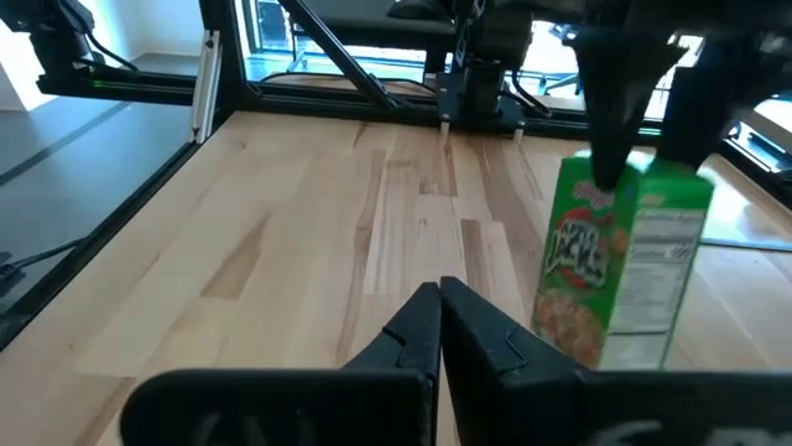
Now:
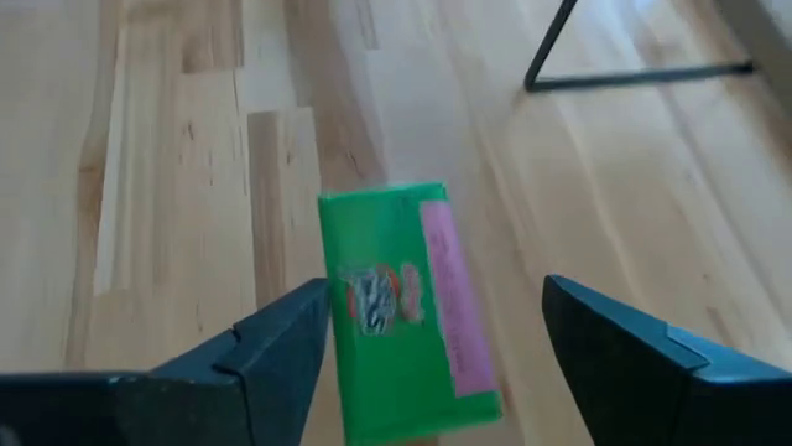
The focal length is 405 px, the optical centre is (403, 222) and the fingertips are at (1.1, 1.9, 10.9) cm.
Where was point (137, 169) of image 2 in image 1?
[392, 234]
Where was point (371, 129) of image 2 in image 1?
[543, 240]
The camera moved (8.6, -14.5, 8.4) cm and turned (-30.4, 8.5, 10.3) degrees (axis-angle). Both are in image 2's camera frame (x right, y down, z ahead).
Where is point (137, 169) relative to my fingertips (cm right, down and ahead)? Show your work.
In image 1: (392, 234)
Lens distortion: small
Without the rotation = (392, 234) rotated by (30.4, -8.5, -10.3) degrees = (305, 8)
Parallax in x = 305 - 137 = 168 px
Pixels from centre = 305 - 403 = -98 px
Depth = (focal length × move right - pixels from centre × move ahead) / parallax = (405 × 8.6 - (-98) × 8.4) / 168 = (3483 - (-823.2)) / 168 = 4306.2 / 168 = 25.6 cm
Right of the camera ≈ -17.0 cm
Down from the camera ≈ -3.4 cm
Offset = (right, down, depth) - fingertips = (-17.0, -3.4, 25.6) - (1.1, 1.9, 10.9) = (-18.1, -5.3, 14.7) cm
Would closing now pinch that exact spot? no
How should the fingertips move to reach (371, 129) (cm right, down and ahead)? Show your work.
In image 1: (543, 240)
Lens distortion: small
Without the rotation = (543, 240) rotated by (30.4, -8.5, -10.3) degrees = (473, -11)
Parallax in y = -11 - 129 = -140 px
Pixels from centre = -11 - 222 = -233 px
Depth = (focal length × move down - pixels from centre × move ahead) / parallax = (405 × (-14.5) - (-233) × 8.4) / (-140) = (-5872.5 - (-1957.2)) / (-140) = -3915.3 / (-140) = 28.0 cm
Right of the camera = (x - centre x) × depth / focal length = (371 - 403) × 28.0 / 405 = -2.2 cm
Down from the camera = (y - centre y) × depth / focal length = (129 - 222) × 28.0 / 405 = -6.4 cm
Offset = (right, down, depth) - fingertips = (-2.2, -6.4, 28.0) - (1.1, 1.9, 10.9) = (-3.3, -8.3, 17.1) cm
Would closing now pinch that exact spot? no
